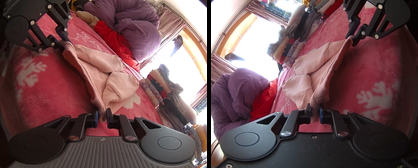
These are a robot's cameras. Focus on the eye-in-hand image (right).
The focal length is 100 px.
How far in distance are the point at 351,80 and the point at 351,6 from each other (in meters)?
0.138

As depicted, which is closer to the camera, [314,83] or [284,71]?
[314,83]

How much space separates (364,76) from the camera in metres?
0.137

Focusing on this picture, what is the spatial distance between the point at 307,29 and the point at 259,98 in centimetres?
60.7

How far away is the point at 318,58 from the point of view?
0.258 m

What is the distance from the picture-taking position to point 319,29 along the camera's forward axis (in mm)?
520

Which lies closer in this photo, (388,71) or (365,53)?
(388,71)

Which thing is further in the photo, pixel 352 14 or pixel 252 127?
pixel 352 14

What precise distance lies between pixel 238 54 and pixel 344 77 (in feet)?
11.528

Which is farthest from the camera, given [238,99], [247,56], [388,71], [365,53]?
[247,56]

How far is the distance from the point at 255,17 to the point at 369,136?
13.365 ft

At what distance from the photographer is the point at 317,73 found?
0.262 m

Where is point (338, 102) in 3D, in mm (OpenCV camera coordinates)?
(40, 32, 155)

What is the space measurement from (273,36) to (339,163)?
3.618 meters

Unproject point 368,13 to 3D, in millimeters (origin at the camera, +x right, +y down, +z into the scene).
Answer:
(153, -201, 188)

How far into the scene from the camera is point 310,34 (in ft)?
2.033

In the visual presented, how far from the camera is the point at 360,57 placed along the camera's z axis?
162 mm

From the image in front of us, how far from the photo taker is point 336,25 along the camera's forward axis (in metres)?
0.337

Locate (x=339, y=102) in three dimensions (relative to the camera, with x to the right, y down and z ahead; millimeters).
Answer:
(40, 31, 155)

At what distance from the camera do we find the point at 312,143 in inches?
2.05

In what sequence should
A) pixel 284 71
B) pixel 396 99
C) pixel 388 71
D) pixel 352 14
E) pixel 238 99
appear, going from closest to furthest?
pixel 396 99 → pixel 388 71 → pixel 352 14 → pixel 238 99 → pixel 284 71

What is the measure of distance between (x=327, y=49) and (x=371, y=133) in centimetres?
21.4

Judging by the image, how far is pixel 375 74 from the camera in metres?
0.122
